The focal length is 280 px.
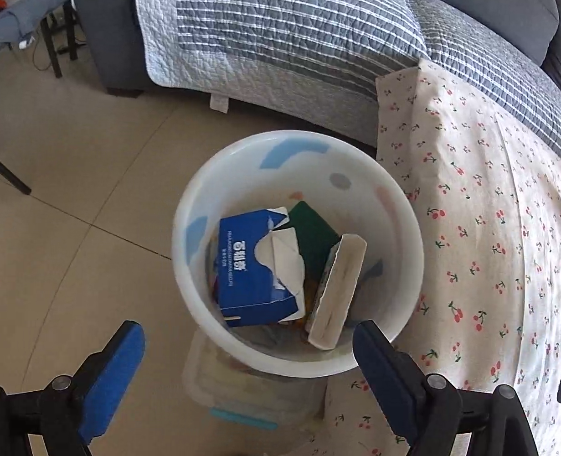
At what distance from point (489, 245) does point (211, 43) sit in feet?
1.796

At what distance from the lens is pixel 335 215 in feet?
0.976

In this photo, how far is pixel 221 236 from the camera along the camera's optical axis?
0.251 m

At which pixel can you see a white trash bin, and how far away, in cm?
[404, 258], 20.8 cm

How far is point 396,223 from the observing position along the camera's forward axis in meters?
0.219

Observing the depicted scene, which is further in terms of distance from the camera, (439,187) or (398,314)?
(439,187)

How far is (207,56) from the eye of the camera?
1.546ft

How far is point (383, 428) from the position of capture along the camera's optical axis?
0.529ft

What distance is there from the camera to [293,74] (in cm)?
46.7

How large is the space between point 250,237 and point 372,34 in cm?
38.3

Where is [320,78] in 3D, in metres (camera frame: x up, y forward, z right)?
(0.272, 0.456, 0.078)

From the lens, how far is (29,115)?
24.04 inches

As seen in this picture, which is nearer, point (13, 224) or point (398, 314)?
point (398, 314)

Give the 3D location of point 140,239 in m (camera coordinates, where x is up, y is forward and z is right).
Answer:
(-0.020, 0.493, -0.269)

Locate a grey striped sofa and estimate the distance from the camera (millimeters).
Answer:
(282, 31), 395 millimeters

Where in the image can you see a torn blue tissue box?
(245, 272)

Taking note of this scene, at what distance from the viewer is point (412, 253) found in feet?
0.657

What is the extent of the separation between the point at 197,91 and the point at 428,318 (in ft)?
2.479

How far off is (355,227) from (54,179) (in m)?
0.687

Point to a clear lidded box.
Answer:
(240,395)

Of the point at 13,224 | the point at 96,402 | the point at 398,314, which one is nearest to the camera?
the point at 96,402
